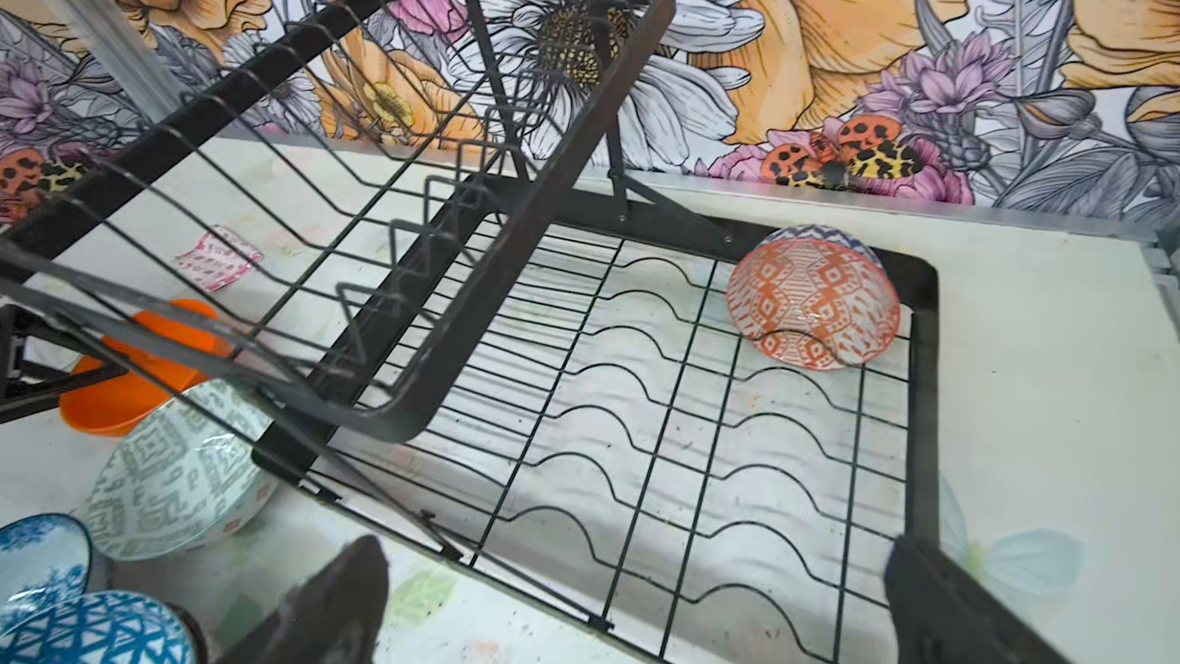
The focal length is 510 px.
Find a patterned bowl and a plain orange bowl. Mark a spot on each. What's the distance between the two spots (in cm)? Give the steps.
Patterned bowl: pixel (811, 291), depth ≈ 35.0 cm
Plain orange bowl: pixel (114, 405), depth ≈ 40.5 cm
Offset across the image ≈ 54.3 cm
Depth offset = 40.5 - 35.0 = 5.5 cm
Straight-line distance = √(offset across the image² + depth offset²) = √(54.3² + 5.5²) = 54.6 cm
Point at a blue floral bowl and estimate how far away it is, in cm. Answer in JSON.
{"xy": [38, 562], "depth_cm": 34.6}
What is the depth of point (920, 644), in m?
0.08
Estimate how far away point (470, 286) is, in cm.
15.8
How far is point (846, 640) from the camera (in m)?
0.28
